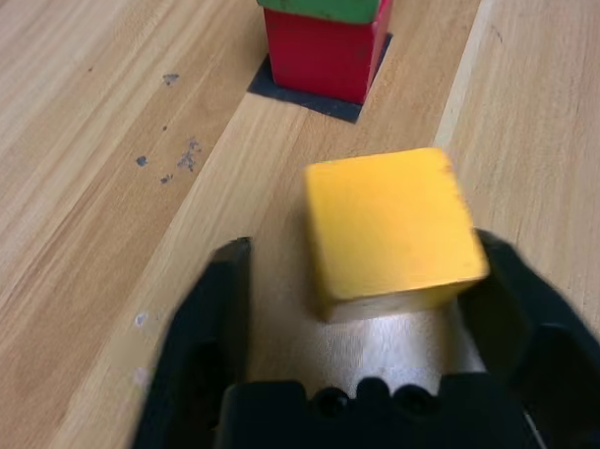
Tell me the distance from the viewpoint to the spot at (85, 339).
5.2 in
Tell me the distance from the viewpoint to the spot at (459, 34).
7.1 in
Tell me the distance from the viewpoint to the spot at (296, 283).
5.4 in
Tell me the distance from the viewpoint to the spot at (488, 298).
3.8 in
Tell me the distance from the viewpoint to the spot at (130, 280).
5.5 in
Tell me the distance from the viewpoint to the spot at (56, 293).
5.4 in
